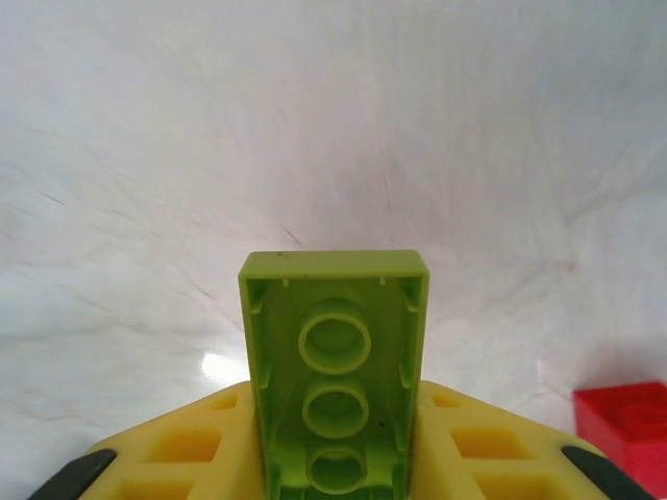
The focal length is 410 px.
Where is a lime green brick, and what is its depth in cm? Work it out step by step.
Location: (335, 320)
Endpoints: (251, 375), (419, 375)
Apparent size = 419 - 251 = 168 px
Real size ≈ 3.1 cm
Distance = focal length × real size / apparent size = 410 × 3.1 / 168 = 7.6 cm
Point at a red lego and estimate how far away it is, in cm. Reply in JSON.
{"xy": [621, 419], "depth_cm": 13.1}
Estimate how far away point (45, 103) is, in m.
0.146
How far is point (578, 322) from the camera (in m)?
0.146
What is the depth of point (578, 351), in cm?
14.8
